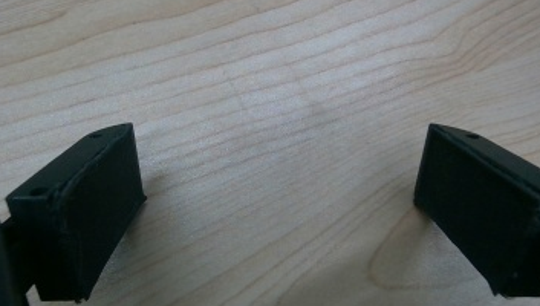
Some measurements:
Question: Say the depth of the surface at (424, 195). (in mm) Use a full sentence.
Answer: Along the camera's viewing axis, the surface at (424, 195) is 96 millimetres out.

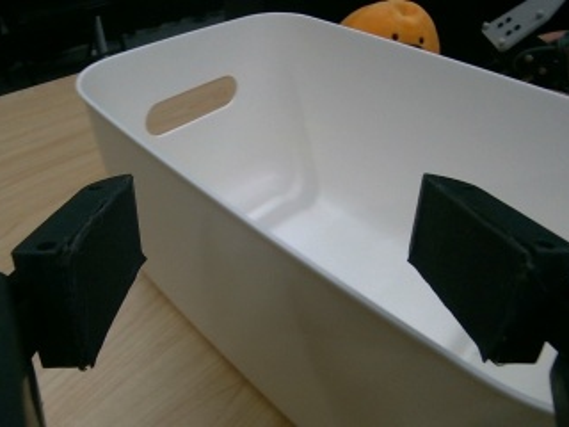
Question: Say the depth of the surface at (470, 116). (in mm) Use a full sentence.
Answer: Along the camera's viewing axis, the surface at (470, 116) is 245 millimetres out.

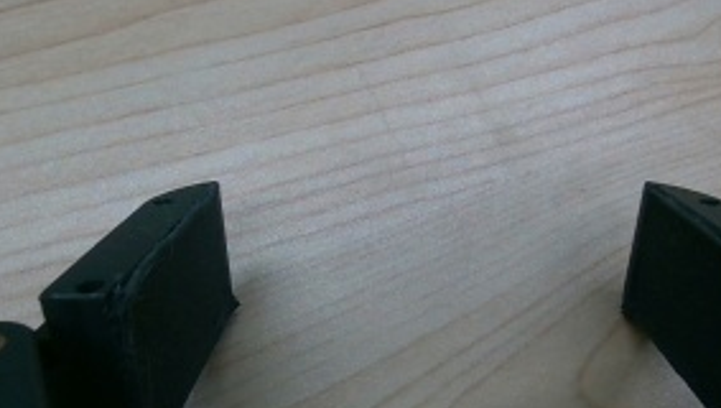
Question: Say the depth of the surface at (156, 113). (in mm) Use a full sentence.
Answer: Along the camera's viewing axis, the surface at (156, 113) is 124 millimetres out.

